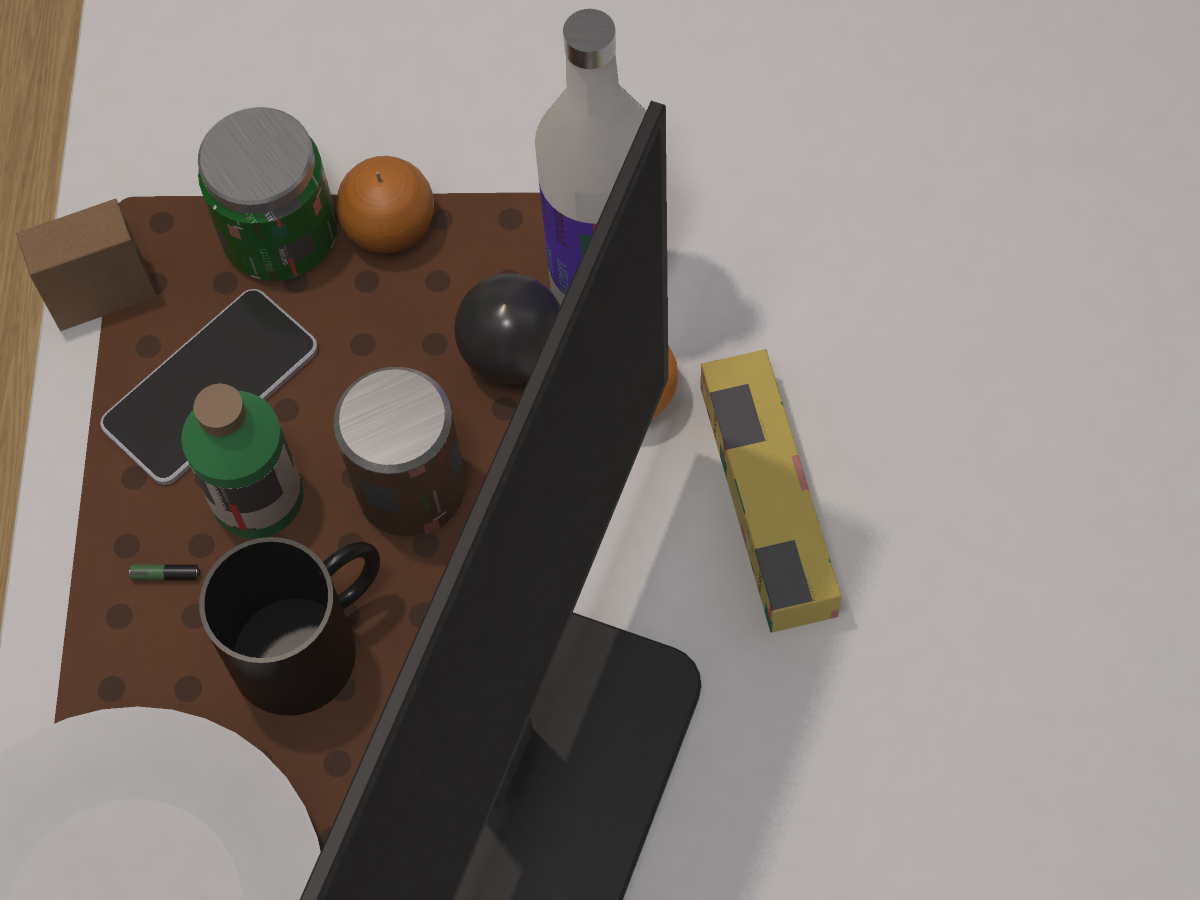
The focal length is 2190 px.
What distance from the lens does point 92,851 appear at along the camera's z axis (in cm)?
136.1

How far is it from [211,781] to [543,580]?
0.998ft

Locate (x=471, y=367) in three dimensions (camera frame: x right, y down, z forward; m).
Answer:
(-0.086, -0.055, 1.461)

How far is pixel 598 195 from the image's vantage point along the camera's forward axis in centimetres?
134.0

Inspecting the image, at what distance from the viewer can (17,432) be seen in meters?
2.343

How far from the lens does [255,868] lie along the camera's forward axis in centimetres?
134.9

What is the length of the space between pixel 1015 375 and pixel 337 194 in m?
0.481

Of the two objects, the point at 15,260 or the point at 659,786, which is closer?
the point at 659,786

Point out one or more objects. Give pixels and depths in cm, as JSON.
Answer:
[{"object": "bottle", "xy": [242, 462], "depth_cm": 135.9}, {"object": "box", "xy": [86, 264], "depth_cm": 146.3}]

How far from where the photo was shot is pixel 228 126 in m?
1.464

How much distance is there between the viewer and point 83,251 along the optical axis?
1.454 m

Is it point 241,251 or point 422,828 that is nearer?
point 422,828

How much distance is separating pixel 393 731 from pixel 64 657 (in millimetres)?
512

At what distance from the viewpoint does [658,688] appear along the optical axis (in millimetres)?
1387

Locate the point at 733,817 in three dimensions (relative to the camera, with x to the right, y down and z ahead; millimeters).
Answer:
(83, 229, 1361)

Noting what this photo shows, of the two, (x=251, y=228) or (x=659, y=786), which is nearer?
(x=659, y=786)

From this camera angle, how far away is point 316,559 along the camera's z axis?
1.333m

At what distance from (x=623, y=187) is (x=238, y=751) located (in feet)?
1.591
